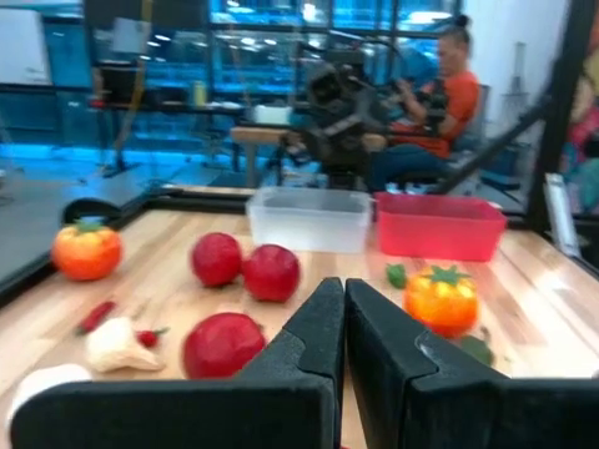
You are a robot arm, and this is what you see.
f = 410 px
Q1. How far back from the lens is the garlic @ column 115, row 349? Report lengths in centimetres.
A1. 33.7

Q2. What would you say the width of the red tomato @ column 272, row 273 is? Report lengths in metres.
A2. 0.064

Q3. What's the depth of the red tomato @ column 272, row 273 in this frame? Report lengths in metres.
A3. 0.449

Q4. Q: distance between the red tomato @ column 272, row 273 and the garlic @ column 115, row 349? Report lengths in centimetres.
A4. 17.4

